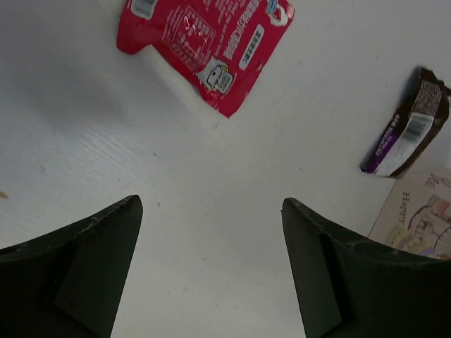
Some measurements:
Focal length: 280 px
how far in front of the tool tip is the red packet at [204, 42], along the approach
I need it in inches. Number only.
3.4
